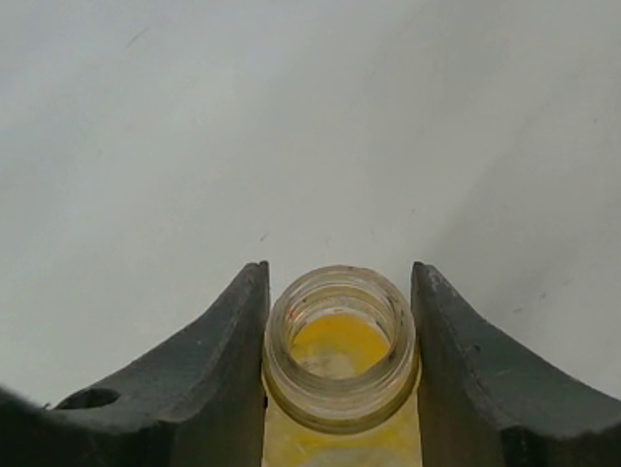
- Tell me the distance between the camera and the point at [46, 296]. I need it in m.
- Roughly 0.409 m
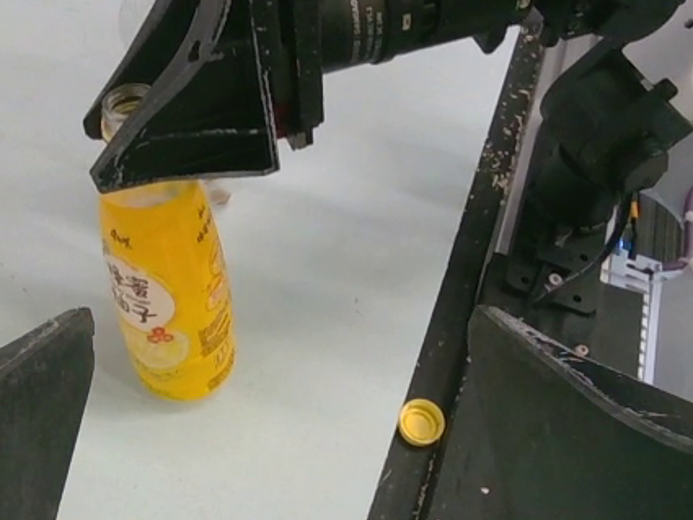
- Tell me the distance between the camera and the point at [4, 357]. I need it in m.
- Roughly 0.107 m
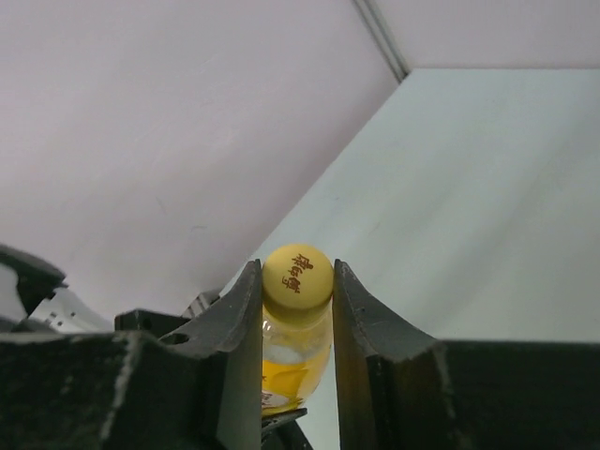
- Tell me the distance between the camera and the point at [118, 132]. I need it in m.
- Roughly 0.671 m
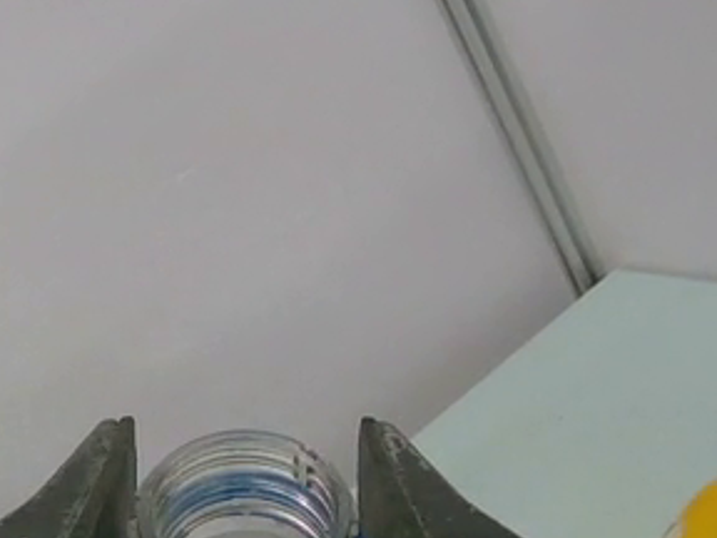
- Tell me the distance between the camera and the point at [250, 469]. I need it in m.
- Roughly 0.127 m
